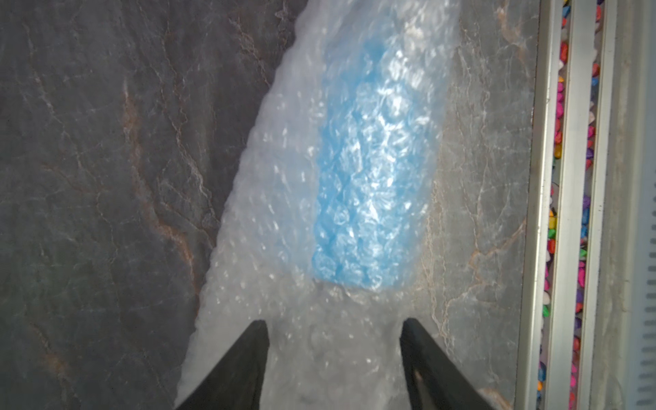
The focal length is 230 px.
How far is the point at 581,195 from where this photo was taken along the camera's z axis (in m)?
0.187

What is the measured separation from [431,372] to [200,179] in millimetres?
163

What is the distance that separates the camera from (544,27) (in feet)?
0.587

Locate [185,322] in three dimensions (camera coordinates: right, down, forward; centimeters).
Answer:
(-10.2, 7.9, 16.2)

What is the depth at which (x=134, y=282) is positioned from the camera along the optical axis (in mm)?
158

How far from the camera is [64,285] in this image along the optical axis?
155mm

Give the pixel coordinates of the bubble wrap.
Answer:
(280, 213)

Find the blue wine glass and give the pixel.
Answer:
(372, 160)

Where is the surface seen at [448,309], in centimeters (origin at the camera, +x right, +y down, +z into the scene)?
(9.1, 7.7, 17.7)

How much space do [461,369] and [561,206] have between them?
14.6cm

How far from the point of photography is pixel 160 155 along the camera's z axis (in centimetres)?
15.7

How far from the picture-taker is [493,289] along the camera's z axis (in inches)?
7.06

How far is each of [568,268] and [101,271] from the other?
1.159 feet

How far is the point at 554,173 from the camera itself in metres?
0.187

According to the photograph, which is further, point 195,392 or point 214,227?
point 214,227

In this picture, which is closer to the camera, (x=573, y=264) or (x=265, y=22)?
(x=265, y=22)

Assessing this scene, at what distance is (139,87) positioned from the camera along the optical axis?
0.507 ft

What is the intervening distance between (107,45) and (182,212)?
11.3cm

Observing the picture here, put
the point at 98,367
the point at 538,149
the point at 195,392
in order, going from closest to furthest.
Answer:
1. the point at 195,392
2. the point at 98,367
3. the point at 538,149
